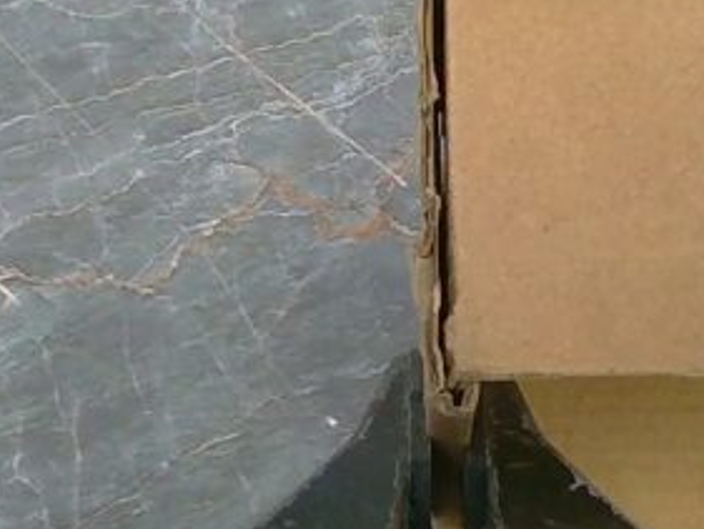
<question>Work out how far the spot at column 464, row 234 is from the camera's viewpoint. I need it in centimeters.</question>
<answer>Approximately 10.3 centimeters.</answer>
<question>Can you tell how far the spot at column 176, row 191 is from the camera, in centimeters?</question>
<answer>Approximately 23.2 centimeters.</answer>
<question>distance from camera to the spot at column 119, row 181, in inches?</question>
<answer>Approximately 9.2 inches.</answer>
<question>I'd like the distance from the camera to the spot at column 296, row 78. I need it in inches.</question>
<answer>Approximately 9.5 inches.</answer>
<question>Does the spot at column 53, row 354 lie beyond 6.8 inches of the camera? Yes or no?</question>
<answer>Yes.</answer>
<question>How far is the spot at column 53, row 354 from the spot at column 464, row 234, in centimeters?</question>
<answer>Approximately 13.9 centimeters.</answer>
